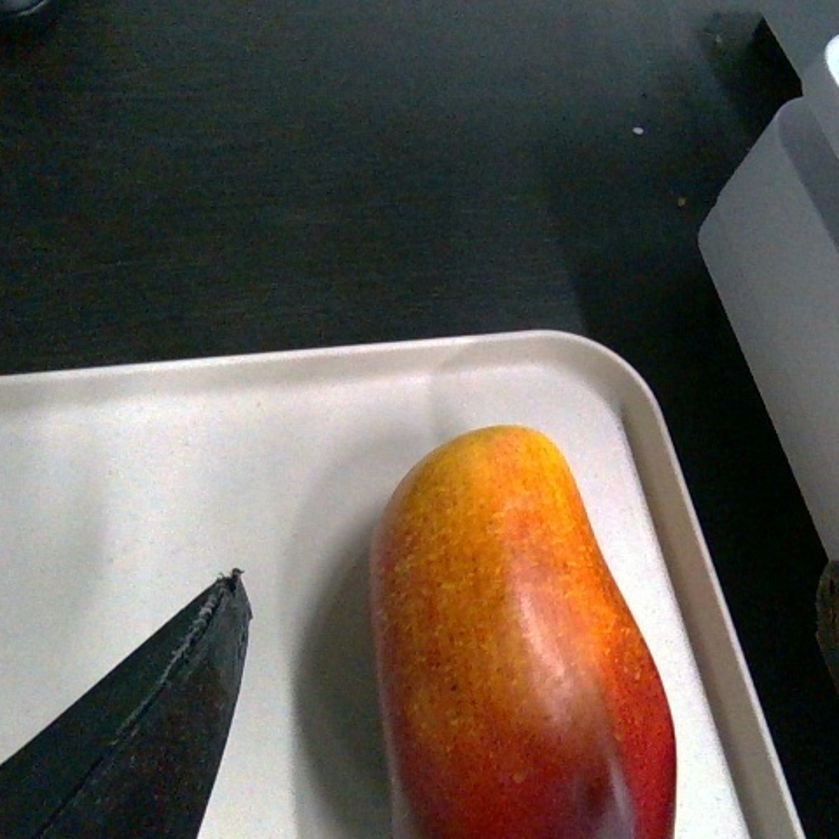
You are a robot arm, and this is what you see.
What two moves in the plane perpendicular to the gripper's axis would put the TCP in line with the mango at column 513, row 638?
0.1 cm to the left and 2.7 cm down.
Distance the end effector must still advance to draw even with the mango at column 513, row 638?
Approx. 1.7 cm.
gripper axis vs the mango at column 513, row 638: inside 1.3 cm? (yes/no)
no
